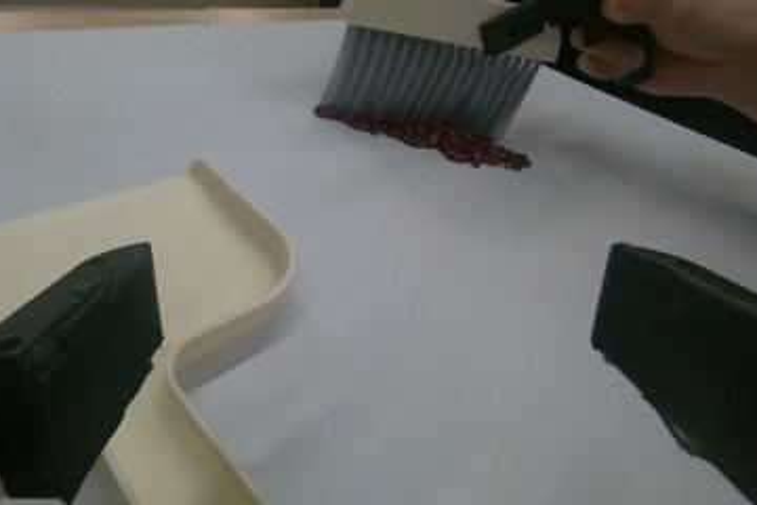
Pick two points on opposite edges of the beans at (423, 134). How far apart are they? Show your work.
True size ≈ 16.8 cm
Edges: (318, 105), (530, 165)
Apparent size = √((530 - 318)² + (165 - 105)²) = 220 px
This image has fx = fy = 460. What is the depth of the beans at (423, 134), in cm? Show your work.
Depth = focal length × true size / apparent size = 460 × 16.8 / 220 = 35.1 cm
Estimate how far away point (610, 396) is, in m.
0.20
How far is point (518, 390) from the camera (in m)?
0.19
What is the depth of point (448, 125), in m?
0.35
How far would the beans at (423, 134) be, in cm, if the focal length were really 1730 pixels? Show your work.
Depth = focal length × true size / apparent size = 1730 × 16.8 / 220 = 132.1 cm
